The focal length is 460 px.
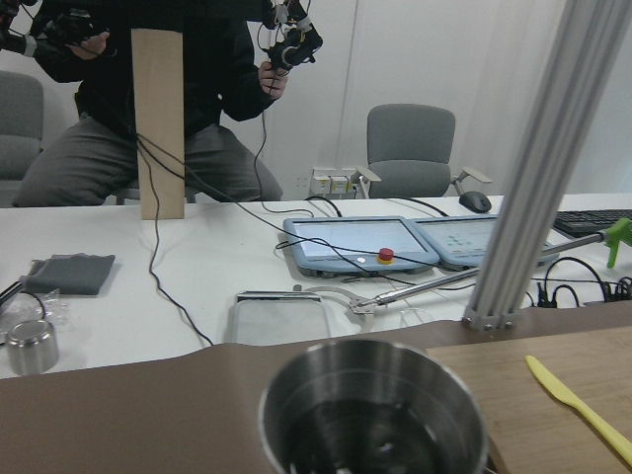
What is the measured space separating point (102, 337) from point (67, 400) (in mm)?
250

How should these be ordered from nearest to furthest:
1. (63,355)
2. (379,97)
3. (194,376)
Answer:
1. (194,376)
2. (63,355)
3. (379,97)

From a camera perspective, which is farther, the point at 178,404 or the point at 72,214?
the point at 72,214

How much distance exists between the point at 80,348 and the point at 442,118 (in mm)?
1868

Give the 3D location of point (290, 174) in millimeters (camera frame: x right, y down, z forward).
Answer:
(-140, -359, 2548)

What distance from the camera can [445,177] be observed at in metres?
2.171

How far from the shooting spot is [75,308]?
72.2 centimetres

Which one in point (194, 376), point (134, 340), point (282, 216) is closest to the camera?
point (194, 376)

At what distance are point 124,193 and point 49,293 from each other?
0.593 meters

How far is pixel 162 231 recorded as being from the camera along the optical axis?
0.990 meters

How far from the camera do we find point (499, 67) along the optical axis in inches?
101.64

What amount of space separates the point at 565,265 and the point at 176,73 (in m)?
0.937

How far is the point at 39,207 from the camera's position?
3.384 ft

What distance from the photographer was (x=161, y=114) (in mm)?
948

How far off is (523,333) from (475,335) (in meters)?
0.072

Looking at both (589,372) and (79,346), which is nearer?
(589,372)

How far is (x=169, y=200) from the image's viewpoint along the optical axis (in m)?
1.028

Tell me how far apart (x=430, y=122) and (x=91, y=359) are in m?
1.827

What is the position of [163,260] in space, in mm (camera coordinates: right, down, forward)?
(-295, 41, 885)

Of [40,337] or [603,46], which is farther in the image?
[40,337]

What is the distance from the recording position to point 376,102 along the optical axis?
250.1 centimetres

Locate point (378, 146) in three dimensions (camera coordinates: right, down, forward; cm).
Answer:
(28.2, -41.6, 206.5)

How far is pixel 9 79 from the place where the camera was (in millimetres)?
1786
